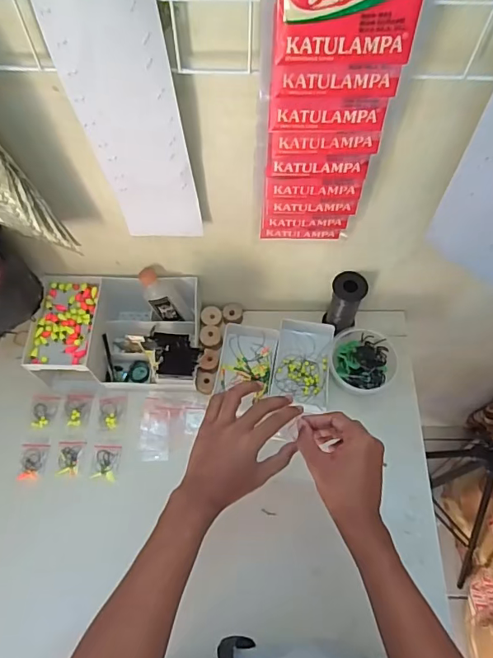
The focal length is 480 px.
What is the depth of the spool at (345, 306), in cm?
71.3
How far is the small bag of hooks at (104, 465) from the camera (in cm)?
67.4
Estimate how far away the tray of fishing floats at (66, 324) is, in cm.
68.3
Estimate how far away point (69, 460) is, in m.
0.675
